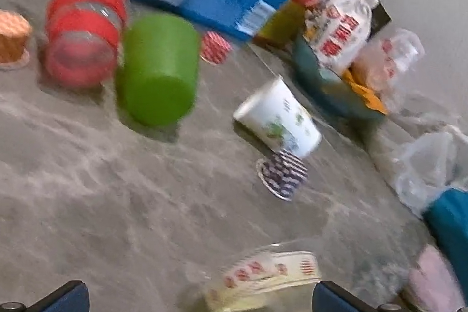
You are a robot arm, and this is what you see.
### If I tell you to grab whichever is farther left in the image, which do you take, the green cup at column 160, row 45 or the white paper cup at column 272, row 112?
The green cup

### Would a person facing the camera see the green cup at column 160, row 45 to the left of the white paper cup at column 272, row 112?
No

